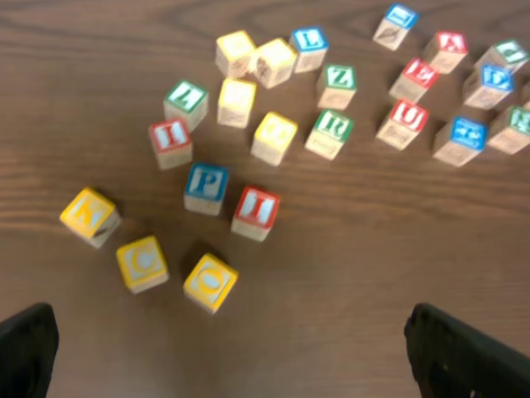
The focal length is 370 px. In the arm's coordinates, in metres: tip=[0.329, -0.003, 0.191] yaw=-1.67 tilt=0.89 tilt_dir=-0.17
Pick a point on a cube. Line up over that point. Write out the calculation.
Cube: at (89, 216)
Spot straight below the gripper: (201, 350)
Offset right in the image: about -0.090 m
Offset up in the image: about 0.092 m
Image right, in the arm's axes = (cos(yaw), sin(yaw)) = (cos(-1.67), sin(-1.67)) = (-0.099, -0.995)
Image up, in the arm's axes = (-sin(yaw), cos(yaw)) = (0.995, -0.099)
Move = offset right * image right + offset up * image up = -0.090 * (-0.099, -0.995) + 0.092 * (0.995, -0.099) = (0.100, 0.080) m
Goal = tip + move = (0.329, -0.003) + (0.100, 0.080) = (0.429, 0.077) m
Length of the move = sqrt(0.100^2 + 0.080^2) = 0.128 m
Lined up before the move (within 0.02 m)? 0.128 >= 0.02, so no
